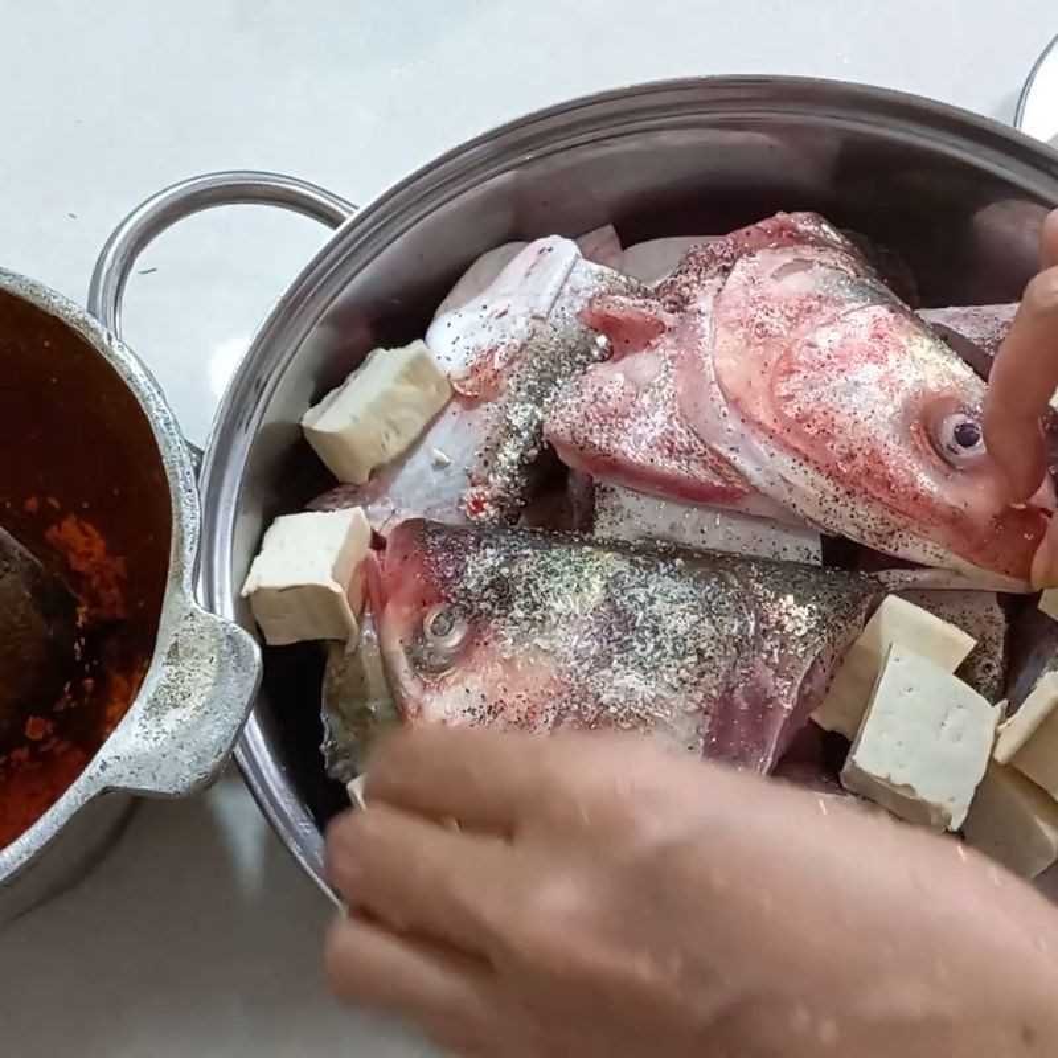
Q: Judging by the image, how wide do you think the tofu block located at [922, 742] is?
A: 3.7 cm
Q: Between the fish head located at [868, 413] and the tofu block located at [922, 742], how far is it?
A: 9.6 cm
